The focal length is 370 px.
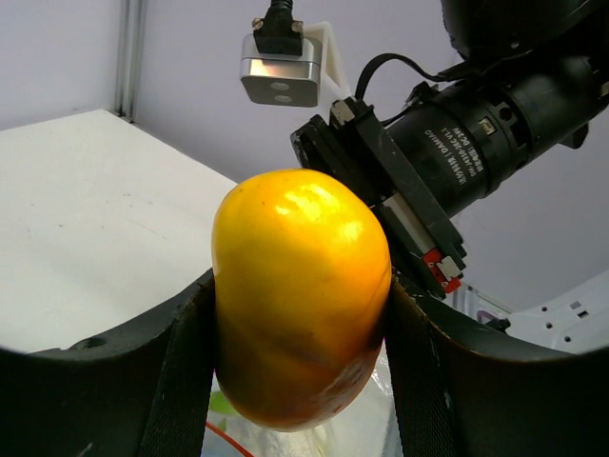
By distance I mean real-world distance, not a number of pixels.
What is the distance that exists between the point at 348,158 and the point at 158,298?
0.352 metres

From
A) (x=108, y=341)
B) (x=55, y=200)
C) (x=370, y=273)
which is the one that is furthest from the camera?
(x=55, y=200)

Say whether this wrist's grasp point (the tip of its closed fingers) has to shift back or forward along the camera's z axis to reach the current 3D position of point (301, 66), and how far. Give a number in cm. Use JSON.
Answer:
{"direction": "forward", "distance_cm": 4.1}

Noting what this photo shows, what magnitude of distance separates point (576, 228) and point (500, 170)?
1.805 feet

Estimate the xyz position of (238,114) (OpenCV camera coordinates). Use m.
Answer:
(-0.129, -0.222, 0.728)

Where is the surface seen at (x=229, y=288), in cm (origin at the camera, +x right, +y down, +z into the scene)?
(-2.1, 1.7, 10.6)

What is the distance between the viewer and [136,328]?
8.7 centimetres

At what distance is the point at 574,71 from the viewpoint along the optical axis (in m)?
0.180

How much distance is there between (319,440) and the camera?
0.381 m

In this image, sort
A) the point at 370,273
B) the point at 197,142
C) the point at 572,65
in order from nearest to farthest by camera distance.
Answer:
the point at 370,273, the point at 572,65, the point at 197,142

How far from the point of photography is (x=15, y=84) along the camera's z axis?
0.601m

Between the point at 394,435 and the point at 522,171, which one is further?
the point at 522,171

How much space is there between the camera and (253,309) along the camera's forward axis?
0.103m

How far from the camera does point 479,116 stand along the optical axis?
0.572ft

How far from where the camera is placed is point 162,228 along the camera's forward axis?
21.38 inches

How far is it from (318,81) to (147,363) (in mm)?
161

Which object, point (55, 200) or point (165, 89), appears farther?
point (165, 89)

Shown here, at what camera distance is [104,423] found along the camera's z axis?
6.1cm

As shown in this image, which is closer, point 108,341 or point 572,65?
point 108,341

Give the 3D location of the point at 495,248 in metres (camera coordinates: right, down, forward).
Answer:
(0.347, 0.037, 0.666)

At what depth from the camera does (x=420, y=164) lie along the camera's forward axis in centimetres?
17.2

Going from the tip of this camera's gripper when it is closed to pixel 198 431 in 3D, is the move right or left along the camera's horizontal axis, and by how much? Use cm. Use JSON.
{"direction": "left", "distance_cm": 2.9}

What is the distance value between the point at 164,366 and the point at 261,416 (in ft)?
0.159

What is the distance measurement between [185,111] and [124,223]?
33.6 centimetres

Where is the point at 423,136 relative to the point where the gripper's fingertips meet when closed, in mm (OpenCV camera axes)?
(58, -61, 25)

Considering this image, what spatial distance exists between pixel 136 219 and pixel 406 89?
0.468 metres

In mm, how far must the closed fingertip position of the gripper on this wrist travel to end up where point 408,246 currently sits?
52
